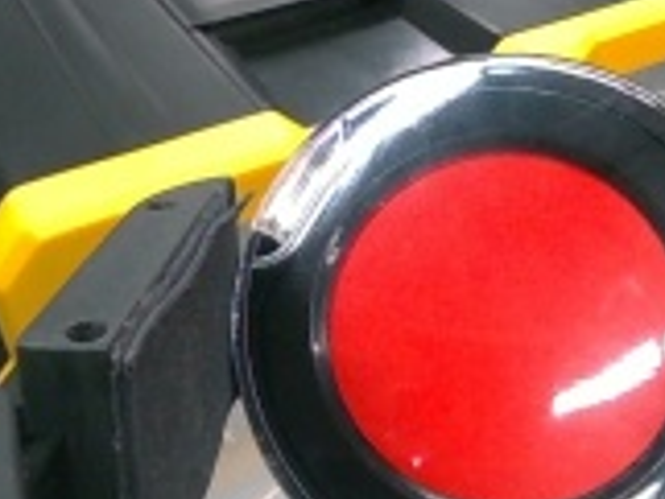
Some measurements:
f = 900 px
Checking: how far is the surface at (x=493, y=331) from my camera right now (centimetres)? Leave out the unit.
8.3
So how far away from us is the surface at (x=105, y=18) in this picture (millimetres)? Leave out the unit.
252
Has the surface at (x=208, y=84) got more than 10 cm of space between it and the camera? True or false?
true
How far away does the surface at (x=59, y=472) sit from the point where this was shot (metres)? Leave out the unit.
0.070
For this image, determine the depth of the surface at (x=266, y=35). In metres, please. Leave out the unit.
0.261
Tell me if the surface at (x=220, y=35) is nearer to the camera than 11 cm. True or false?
false
